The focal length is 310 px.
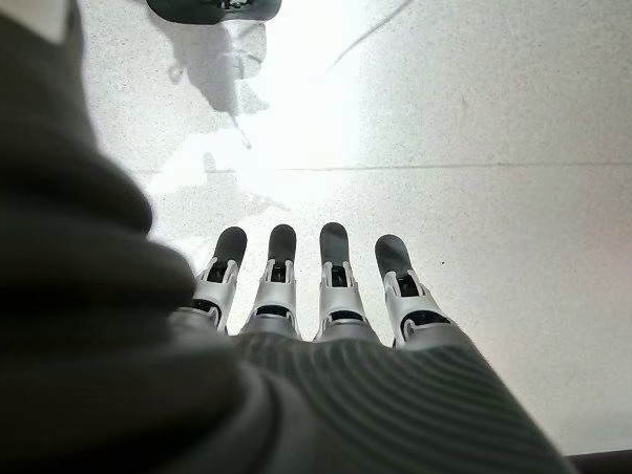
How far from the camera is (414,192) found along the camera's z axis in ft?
1.794

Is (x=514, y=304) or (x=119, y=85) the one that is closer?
(x=119, y=85)

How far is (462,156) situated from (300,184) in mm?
260

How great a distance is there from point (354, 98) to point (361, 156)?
8.9 cm

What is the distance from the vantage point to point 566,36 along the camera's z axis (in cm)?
46.9

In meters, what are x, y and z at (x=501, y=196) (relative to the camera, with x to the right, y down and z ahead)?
(0.305, -0.067, 0.556)

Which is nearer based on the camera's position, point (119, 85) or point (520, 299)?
point (119, 85)

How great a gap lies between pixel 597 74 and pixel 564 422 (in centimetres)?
74.6

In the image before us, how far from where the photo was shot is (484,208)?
563 mm

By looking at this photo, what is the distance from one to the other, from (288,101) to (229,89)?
9.1 centimetres

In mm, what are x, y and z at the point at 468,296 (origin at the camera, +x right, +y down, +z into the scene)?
(288, 113, 630)

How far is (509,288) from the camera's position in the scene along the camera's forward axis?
0.627 metres

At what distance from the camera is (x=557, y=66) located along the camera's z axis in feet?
1.589

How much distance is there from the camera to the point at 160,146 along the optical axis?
484mm

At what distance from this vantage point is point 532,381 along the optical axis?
71.9cm

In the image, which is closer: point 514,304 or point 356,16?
point 356,16

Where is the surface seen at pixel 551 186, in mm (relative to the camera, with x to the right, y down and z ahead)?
(382, -83, 554)

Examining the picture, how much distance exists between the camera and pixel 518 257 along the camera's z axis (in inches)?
23.70

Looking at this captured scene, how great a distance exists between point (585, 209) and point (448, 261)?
0.232m

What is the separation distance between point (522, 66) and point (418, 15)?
0.556 feet

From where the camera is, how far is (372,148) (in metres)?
0.515
